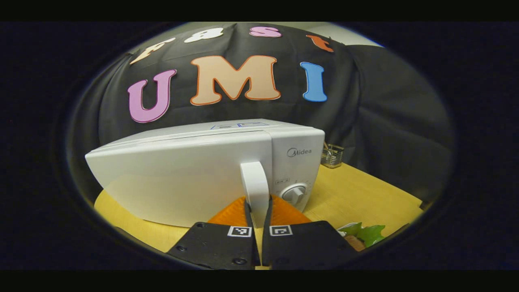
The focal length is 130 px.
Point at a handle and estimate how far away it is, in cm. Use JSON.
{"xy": [254, 184], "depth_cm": 11.8}
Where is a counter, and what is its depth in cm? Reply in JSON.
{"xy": [357, 190], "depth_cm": 29.3}
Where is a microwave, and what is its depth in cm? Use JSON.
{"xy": [202, 170], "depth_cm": 13.1}
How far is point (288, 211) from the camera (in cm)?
10.3
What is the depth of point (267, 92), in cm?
47.6
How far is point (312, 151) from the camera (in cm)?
16.3
